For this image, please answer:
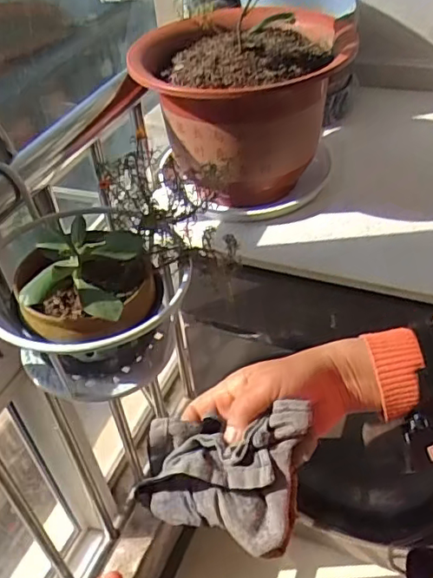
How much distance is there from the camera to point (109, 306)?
54.0 cm

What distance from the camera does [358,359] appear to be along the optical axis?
0.461 m

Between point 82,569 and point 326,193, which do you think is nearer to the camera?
point 326,193

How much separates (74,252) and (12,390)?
35.0cm

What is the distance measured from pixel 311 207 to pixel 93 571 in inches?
31.17

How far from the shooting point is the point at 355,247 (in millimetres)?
805

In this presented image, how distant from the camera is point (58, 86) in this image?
94.6 centimetres

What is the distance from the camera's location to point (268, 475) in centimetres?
39.3

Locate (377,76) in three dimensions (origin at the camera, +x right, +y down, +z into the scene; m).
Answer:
(0.297, -0.392, 1.054)

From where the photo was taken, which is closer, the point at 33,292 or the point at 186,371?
the point at 33,292

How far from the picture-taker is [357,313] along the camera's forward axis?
3.111ft

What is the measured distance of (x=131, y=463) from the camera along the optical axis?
1249 millimetres

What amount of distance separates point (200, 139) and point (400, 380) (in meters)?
0.435

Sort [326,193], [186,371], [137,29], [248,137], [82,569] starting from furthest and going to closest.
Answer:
[186,371], [82,569], [137,29], [326,193], [248,137]

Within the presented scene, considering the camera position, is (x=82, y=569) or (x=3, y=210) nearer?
(x=3, y=210)

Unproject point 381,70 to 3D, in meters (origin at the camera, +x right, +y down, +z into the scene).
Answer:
(0.302, -0.400, 1.048)

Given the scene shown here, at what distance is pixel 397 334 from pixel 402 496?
68.2 centimetres

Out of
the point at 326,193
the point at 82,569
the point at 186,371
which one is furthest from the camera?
the point at 186,371

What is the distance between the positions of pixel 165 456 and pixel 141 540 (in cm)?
83.0

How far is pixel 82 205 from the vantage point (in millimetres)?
1671

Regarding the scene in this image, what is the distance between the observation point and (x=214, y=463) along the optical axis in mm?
412

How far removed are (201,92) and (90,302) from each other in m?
0.321

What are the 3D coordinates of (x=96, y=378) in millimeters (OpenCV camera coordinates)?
(-129, 97, 602)
